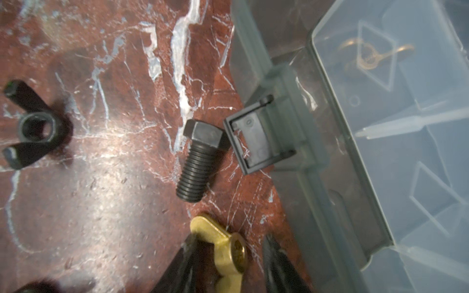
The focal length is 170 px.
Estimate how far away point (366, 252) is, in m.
0.11
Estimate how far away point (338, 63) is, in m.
0.10
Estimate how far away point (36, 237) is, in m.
0.09
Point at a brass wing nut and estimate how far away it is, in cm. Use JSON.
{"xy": [228, 256], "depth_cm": 8.7}
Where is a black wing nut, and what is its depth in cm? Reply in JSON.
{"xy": [35, 132], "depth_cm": 9.3}
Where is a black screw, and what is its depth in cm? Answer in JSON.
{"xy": [198, 162], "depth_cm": 8.7}
